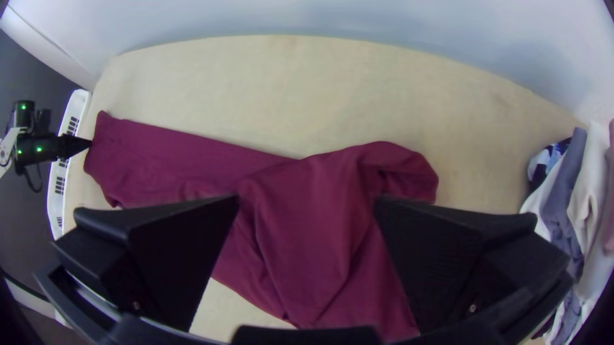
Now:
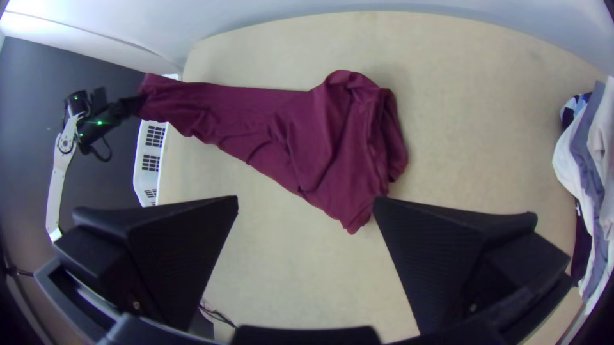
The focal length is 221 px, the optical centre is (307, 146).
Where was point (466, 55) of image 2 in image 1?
[414, 99]
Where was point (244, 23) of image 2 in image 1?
[157, 42]
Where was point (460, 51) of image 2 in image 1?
[406, 93]
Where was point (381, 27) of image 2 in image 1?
[302, 57]
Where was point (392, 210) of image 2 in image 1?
on the gripper
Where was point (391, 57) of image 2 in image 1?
[308, 98]
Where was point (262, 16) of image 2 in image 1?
[175, 35]
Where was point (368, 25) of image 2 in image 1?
[285, 53]
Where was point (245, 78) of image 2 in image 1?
[141, 110]
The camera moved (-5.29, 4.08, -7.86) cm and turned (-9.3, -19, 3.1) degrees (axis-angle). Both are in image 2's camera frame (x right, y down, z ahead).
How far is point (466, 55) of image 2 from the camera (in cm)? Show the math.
In image 1: (414, 99)
Lens distortion: too large to triangulate
Depth ≈ 23.9 cm
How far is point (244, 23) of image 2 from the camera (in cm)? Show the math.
In image 1: (157, 42)
Lens distortion: too large to triangulate
Depth ≈ 49.2 cm
